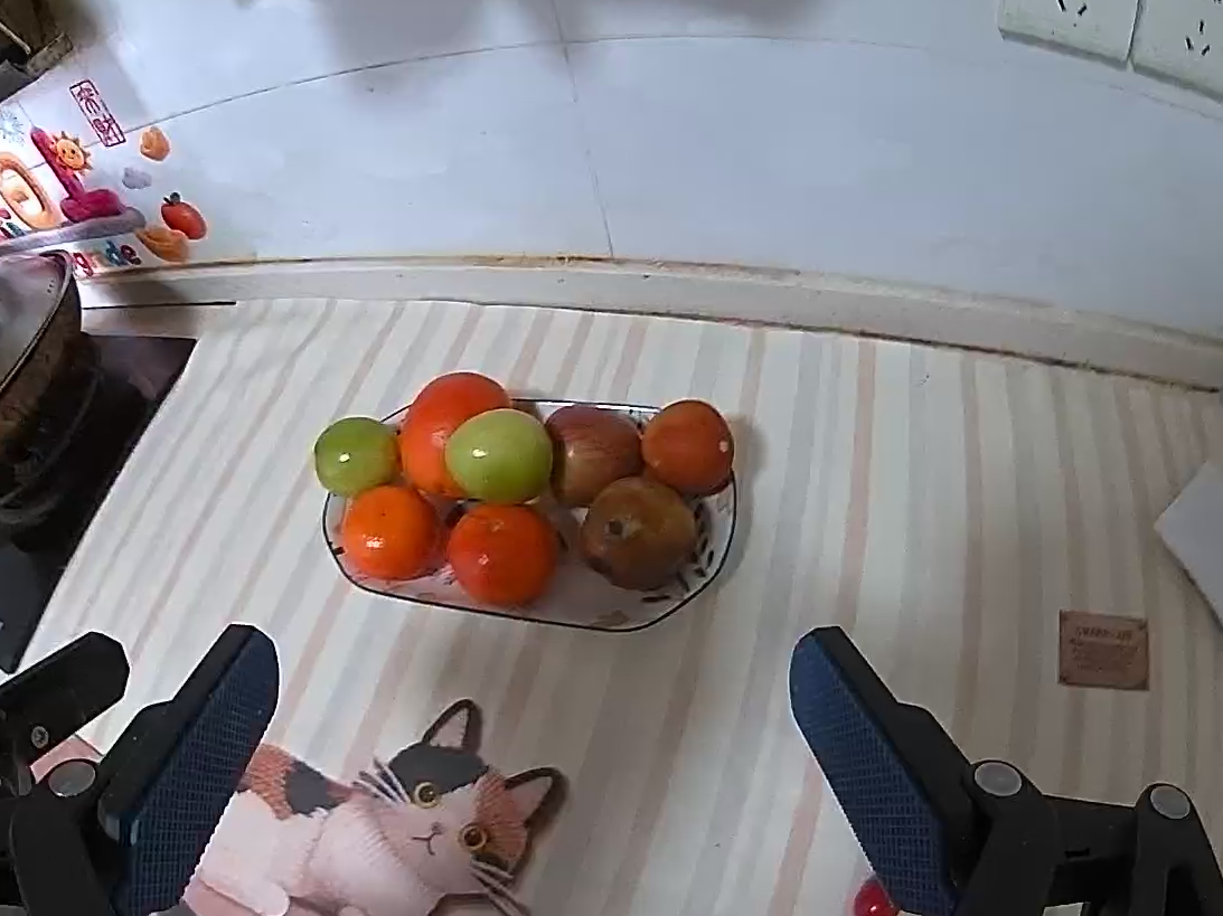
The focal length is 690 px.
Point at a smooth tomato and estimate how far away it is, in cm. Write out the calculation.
Pixel: (458, 397)
Endpoints: (418, 487), (475, 374)
Size in the image = sqrt((475 - 418)**2 + (487 - 374)**2) = 127 px
Physical size ~ 8.1 cm
Distance = focal length * physical size / size in the image = 690 * 8.1 / 127 = 44.0 cm
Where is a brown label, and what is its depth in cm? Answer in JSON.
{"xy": [1104, 650], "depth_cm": 30.2}
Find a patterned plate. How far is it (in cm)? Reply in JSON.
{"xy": [576, 600], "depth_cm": 40.1}
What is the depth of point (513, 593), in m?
0.39
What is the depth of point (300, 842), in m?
0.36
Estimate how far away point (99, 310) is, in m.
0.81
